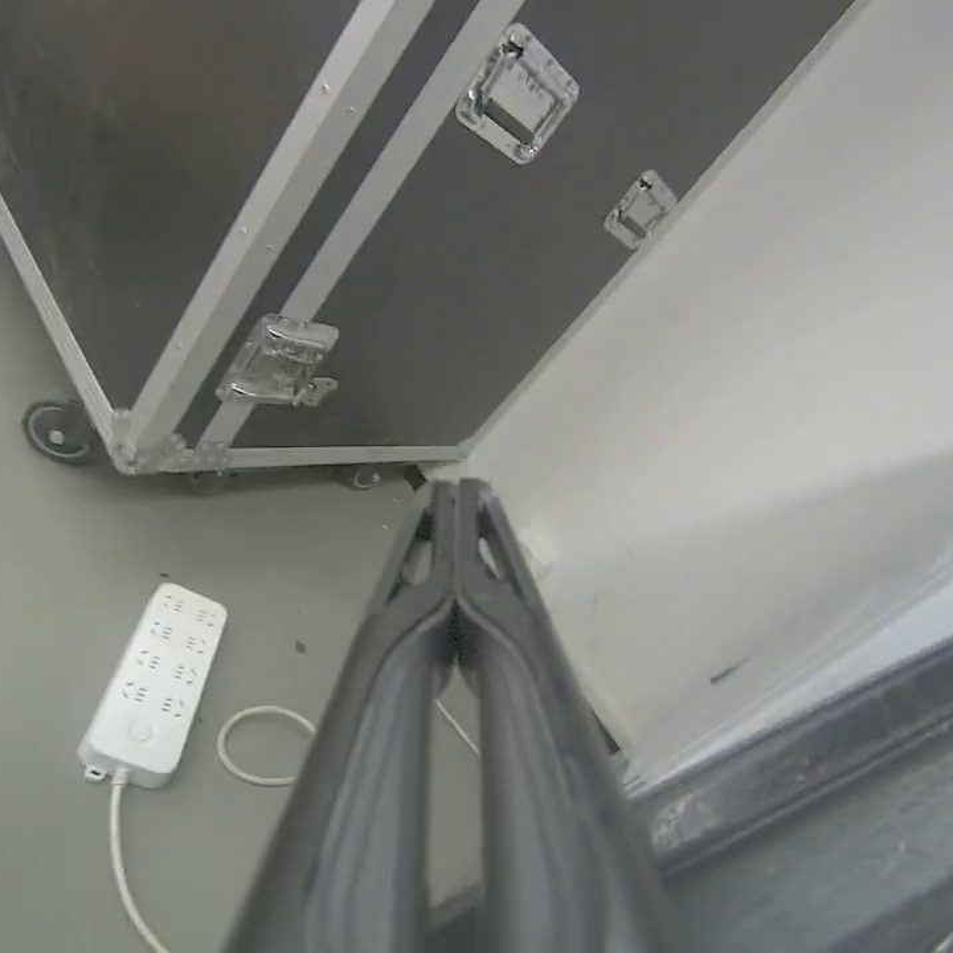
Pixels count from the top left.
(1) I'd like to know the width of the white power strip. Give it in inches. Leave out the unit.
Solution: 3.9
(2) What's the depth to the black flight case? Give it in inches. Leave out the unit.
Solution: 29.7
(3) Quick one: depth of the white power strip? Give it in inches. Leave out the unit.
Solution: 28.9
